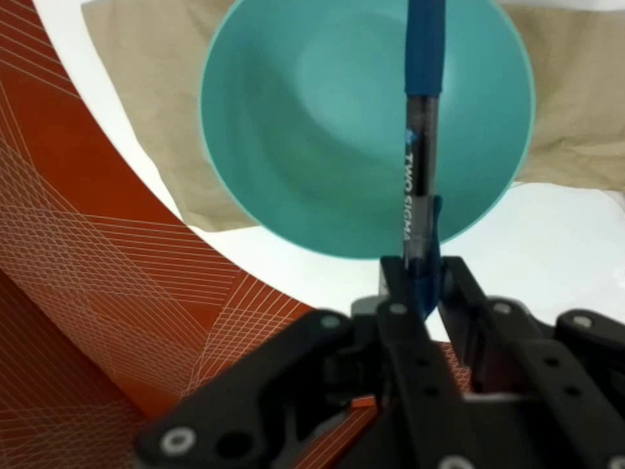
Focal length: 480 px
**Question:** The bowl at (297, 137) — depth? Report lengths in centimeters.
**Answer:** 31.6

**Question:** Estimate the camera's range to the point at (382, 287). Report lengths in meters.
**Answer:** 0.160

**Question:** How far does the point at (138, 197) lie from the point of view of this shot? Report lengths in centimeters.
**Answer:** 65.8

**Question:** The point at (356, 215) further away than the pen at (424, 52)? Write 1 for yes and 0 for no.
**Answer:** 1

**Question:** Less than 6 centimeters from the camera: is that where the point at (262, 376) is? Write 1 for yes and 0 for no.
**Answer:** 0

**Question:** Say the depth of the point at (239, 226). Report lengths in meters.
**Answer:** 0.362

